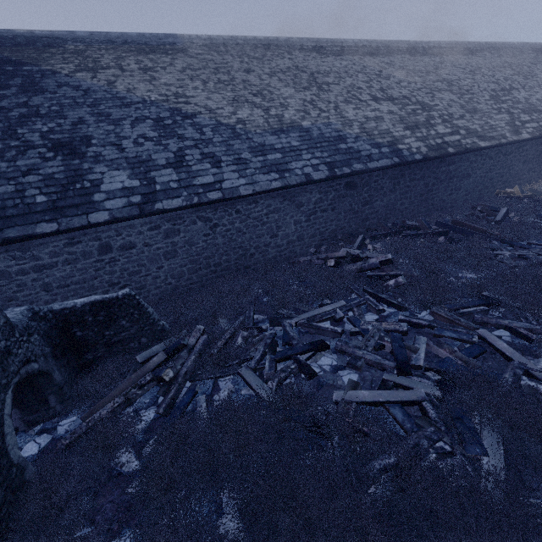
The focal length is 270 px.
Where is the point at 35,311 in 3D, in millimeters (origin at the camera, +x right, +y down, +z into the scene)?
(-4139, 709, 4773)

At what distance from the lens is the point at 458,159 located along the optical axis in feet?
40.0

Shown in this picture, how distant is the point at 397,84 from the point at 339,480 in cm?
1706

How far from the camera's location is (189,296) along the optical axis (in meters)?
7.98

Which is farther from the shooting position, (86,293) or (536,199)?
(536,199)

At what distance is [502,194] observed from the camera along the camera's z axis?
1373cm

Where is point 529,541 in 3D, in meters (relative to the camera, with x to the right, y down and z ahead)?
(2.29, 2.40, 2.40)

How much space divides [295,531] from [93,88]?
1246 centimetres

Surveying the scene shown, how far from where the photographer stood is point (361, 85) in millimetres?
13000

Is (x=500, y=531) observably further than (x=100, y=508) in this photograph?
No

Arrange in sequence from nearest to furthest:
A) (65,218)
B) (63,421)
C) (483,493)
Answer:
(483,493)
(63,421)
(65,218)

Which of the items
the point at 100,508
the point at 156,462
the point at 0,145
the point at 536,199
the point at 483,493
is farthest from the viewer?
the point at 536,199

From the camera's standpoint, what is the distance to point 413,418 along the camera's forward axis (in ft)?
12.5

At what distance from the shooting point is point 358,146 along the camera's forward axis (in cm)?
1052

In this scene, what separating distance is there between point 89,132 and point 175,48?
619cm

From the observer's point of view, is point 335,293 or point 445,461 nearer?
point 445,461

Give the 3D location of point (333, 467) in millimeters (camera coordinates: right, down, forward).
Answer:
(732, 2306, 3188)

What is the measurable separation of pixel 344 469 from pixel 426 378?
2084 millimetres

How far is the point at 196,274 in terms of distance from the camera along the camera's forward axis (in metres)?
8.62

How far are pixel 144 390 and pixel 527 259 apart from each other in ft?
33.8

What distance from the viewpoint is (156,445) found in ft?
12.6

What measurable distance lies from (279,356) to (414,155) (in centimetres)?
1022

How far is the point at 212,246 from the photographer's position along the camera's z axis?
8.55 meters
